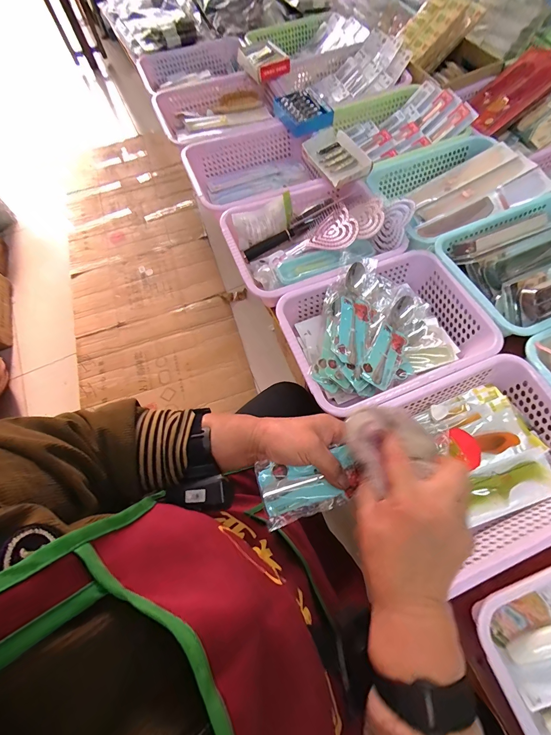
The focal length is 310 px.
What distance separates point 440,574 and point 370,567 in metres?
0.053

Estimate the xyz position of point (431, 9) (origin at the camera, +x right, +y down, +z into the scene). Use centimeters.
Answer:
(44.0, -101.0, 86.3)

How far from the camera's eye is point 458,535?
0.241 meters

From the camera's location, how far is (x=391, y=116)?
0.818 meters

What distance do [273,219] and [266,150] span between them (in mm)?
291

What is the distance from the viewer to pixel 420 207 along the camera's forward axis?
73.7 centimetres

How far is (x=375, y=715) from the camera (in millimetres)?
225

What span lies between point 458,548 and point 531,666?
32.0 centimetres

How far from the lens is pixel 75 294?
1.235 meters

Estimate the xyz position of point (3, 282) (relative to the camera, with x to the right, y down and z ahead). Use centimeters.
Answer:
(-103.0, -32.2, 115.5)

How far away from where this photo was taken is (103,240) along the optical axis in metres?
1.317

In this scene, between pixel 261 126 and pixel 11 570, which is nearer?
pixel 11 570

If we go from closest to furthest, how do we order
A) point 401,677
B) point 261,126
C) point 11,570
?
point 11,570, point 401,677, point 261,126

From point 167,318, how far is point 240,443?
95.1 centimetres

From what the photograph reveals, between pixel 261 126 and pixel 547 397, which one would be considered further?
pixel 261 126

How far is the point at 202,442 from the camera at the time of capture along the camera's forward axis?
0.335 meters

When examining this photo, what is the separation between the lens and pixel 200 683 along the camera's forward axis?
0.132m

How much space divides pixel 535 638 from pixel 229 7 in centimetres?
172.3

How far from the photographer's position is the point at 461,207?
2.255 ft

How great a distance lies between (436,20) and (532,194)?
64.4 centimetres

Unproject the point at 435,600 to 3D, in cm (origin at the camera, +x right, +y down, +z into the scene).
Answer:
(12.5, 18.1, 23.8)

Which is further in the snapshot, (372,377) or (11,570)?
(372,377)

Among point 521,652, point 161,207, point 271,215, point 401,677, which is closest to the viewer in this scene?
point 401,677
